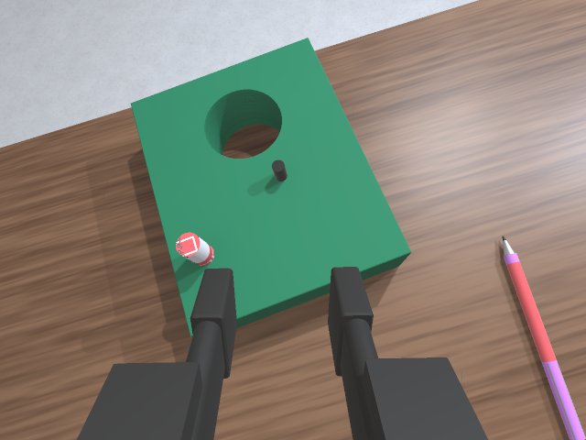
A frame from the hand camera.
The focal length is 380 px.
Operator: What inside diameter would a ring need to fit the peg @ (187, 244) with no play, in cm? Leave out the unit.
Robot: 1.4
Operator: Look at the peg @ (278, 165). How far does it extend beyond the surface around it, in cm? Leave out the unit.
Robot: 1.5
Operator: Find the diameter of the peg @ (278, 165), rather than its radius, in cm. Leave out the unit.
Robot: 0.8
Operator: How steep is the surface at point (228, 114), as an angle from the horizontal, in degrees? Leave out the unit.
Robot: 90
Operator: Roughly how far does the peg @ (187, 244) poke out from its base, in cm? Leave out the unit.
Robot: 2.6
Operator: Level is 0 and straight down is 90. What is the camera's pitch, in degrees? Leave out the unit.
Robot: 71
